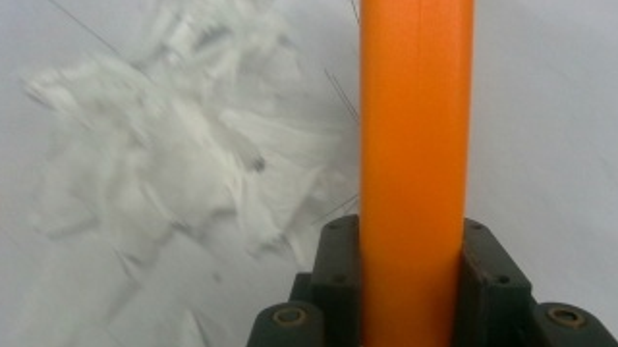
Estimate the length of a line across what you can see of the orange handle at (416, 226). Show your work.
True span ≈ 2.1 cm
Edge pixels: (360, 226), (462, 227)
Span in the image = √((462 - 360)² + (227 - 226)²) = 102 px
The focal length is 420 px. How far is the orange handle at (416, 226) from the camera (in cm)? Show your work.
Depth = focal length × true span / span in the image = 420 × 2.1 / 102 = 8.6 cm
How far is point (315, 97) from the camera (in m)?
0.179
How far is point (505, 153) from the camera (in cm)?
17.0
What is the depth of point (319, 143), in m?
0.175
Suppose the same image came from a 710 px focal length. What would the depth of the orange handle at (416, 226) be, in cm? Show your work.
Depth = focal length × true span / span in the image = 710 × 2.1 / 102 = 14.6 cm
